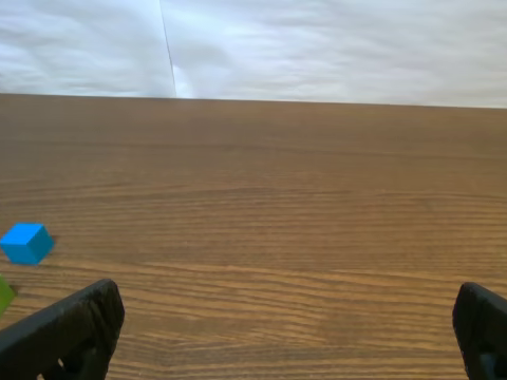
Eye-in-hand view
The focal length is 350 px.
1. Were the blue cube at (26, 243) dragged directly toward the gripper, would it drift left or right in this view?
Right.
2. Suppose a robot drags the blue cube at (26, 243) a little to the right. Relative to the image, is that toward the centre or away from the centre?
Toward the centre.
